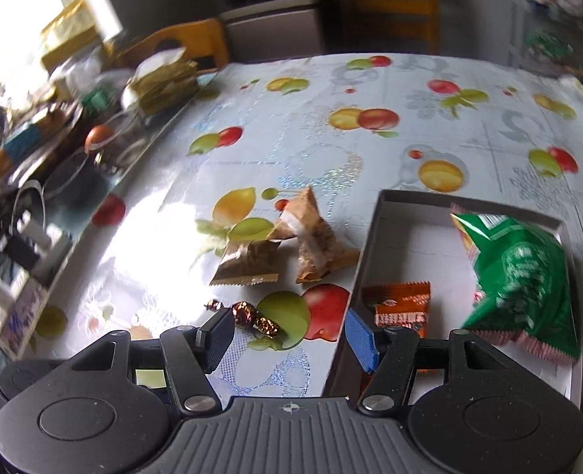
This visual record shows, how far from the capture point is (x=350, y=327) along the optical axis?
12.3 cm

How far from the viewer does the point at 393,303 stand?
0.732 ft

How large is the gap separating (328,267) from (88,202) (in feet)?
1.50

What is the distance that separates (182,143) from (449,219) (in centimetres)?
42.3

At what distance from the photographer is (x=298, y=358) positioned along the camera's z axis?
23.3 cm

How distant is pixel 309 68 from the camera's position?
21.43 inches

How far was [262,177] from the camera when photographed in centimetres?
37.4

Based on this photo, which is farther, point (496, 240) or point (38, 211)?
point (38, 211)

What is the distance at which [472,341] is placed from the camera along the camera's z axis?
0.08 metres

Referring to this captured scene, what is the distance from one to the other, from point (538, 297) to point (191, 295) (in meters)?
0.30

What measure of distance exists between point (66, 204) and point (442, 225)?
60.2cm

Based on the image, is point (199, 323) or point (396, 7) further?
point (396, 7)

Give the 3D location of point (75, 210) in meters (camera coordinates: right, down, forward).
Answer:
(-0.402, -0.050, 0.457)

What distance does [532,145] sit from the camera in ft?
0.99

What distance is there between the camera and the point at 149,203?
397 millimetres

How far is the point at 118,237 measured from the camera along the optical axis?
1.209ft

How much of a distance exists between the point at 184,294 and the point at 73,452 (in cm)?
27.5

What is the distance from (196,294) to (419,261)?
0.22 m

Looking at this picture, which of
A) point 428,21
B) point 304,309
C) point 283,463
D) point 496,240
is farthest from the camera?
point 428,21

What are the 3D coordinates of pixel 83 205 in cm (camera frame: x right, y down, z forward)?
(-38.4, -5.9, 46.0)

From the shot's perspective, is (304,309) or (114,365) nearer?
(114,365)

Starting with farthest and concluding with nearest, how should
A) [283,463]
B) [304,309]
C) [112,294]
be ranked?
[112,294] → [304,309] → [283,463]

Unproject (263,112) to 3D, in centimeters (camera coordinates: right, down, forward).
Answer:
(-4.7, -20.7, 47.1)
